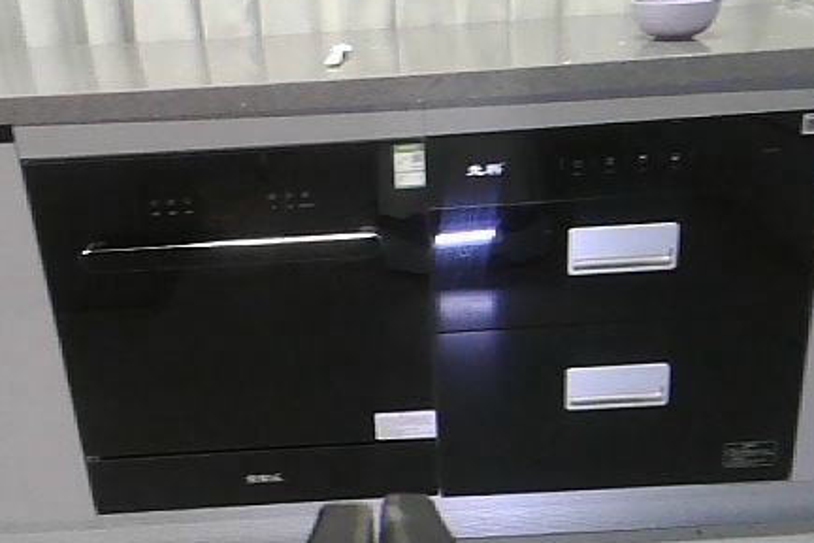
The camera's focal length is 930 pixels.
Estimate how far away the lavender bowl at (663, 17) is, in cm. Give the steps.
Real size ~ 11.4 cm
Opposite edges: (634, 17), (715, 17)
Apparent size = 715 - 634 = 81 px
Depth = focal length * real size / apparent size = 930 * 11.4 / 81 = 130.9 cm
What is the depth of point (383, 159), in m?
1.360
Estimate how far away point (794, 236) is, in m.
1.398
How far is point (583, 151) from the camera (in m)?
1.344
